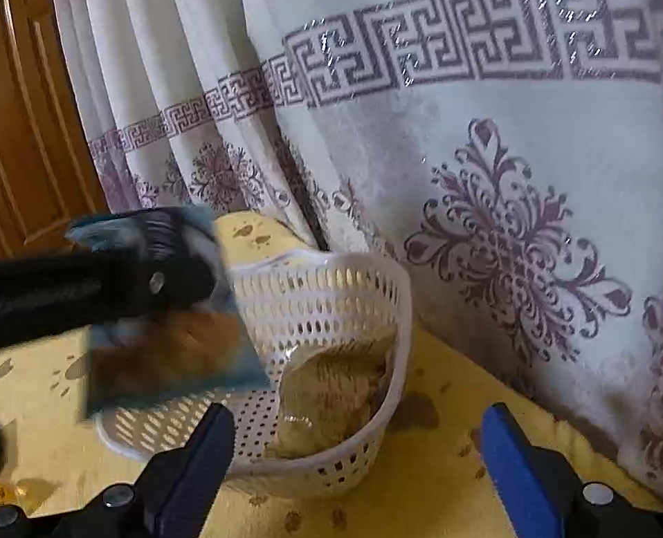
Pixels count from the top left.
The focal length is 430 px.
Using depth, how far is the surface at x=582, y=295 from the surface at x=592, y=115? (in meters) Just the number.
0.086

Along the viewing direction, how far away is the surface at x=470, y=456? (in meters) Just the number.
0.189

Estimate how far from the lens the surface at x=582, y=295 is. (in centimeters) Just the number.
17.3

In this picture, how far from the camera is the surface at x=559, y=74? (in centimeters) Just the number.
13.0

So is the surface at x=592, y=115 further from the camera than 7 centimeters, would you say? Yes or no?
Yes.

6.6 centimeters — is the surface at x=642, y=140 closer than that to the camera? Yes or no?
No.

